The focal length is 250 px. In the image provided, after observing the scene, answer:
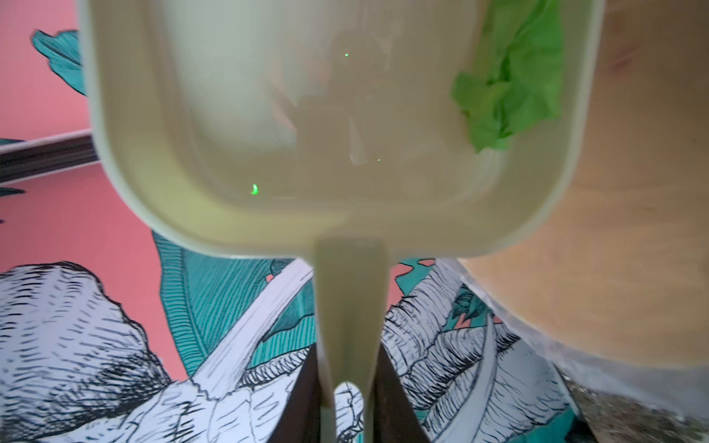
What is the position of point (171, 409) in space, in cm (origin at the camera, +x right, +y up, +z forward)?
(-23.9, -24.8, 33.8)

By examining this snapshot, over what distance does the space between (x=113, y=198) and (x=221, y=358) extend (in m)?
0.31

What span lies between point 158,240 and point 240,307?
0.565ft

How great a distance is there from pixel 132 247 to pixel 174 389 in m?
0.21

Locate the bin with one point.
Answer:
(632, 230)

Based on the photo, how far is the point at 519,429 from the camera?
0.41m

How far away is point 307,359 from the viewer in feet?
0.27

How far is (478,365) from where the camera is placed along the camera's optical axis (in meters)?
0.43

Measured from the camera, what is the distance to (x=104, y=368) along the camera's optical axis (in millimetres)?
340

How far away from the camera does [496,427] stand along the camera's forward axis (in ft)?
1.34

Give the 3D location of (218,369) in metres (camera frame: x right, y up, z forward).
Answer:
(-0.188, -0.211, 0.362)

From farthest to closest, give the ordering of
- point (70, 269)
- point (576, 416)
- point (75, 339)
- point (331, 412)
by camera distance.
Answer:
point (576, 416) > point (70, 269) > point (75, 339) > point (331, 412)

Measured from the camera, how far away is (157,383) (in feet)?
1.13

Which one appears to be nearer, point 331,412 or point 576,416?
point 331,412

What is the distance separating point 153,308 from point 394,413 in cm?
44.4

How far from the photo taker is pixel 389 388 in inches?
2.73

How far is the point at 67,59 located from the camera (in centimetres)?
33.0

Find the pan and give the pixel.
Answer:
[307,153]

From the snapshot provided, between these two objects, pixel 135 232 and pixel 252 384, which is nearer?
pixel 252 384
